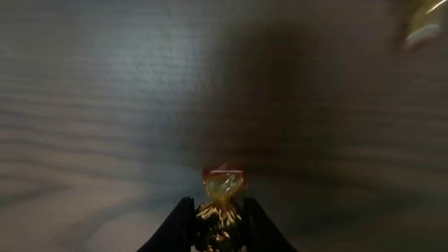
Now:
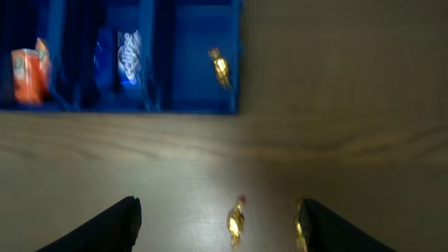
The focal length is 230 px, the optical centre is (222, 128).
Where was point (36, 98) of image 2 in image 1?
out of view
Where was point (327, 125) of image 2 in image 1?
out of view
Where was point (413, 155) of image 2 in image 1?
out of view
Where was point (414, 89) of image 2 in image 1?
out of view
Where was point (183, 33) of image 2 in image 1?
out of view
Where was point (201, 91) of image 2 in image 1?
out of view
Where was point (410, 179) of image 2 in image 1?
out of view
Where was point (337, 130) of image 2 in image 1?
out of view
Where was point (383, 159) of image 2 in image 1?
out of view
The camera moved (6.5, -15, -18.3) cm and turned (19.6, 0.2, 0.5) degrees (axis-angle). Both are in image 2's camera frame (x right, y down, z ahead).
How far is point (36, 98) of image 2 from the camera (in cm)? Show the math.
In image 1: out of view, so can't triangulate
Estimated depth ≈ 28.7 cm
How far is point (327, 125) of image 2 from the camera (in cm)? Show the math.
In image 1: out of view, so can't triangulate
Estimated depth ≈ 30.8 cm
